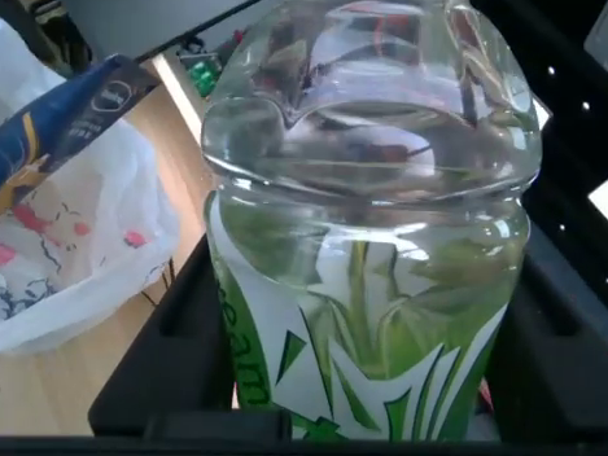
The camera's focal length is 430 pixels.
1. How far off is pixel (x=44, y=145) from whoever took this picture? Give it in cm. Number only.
31.8
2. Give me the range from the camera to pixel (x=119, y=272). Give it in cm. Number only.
33.7
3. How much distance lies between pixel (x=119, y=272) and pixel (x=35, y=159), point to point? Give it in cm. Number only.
10.4
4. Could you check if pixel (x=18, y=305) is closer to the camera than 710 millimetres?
yes
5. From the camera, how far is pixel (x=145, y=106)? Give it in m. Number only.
0.722
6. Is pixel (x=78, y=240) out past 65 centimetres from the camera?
no
